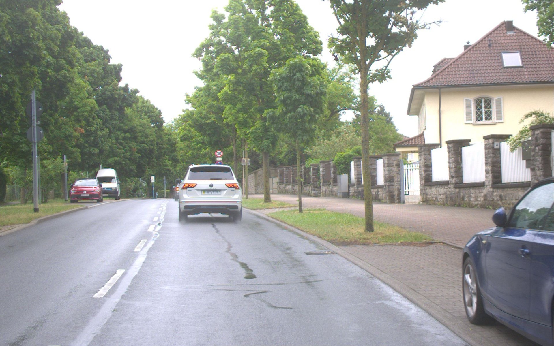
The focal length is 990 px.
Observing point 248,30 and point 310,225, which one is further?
point 248,30

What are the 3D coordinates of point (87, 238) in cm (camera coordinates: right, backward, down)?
(-393, -2067, 142)

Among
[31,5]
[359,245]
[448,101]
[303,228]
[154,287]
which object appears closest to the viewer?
[154,287]

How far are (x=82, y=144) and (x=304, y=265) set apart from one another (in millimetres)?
55226

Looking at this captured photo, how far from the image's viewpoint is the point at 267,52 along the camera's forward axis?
125 ft

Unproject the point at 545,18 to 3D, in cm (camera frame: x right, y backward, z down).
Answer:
(693, -2538, -386)

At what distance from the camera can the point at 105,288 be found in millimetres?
12091

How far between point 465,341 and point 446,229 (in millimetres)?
12230

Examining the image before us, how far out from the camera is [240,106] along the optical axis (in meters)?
52.2

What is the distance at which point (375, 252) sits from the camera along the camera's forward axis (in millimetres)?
16877

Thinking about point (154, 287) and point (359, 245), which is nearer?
point (154, 287)

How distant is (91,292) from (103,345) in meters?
3.07

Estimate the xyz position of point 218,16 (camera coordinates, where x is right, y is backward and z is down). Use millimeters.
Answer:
(-2293, -39935, -6138)

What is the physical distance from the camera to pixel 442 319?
947 cm

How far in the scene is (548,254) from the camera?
6.85 meters

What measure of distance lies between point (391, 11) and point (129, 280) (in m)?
9.53

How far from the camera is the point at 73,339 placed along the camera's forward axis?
870 cm

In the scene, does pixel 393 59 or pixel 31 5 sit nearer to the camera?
pixel 393 59

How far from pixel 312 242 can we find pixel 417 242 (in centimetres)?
253

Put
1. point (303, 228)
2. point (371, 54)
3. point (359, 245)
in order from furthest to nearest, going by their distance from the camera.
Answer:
point (303, 228)
point (371, 54)
point (359, 245)

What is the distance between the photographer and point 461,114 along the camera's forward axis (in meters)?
59.4

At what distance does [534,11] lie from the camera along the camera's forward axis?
81.6 ft

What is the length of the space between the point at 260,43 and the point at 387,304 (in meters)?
28.9
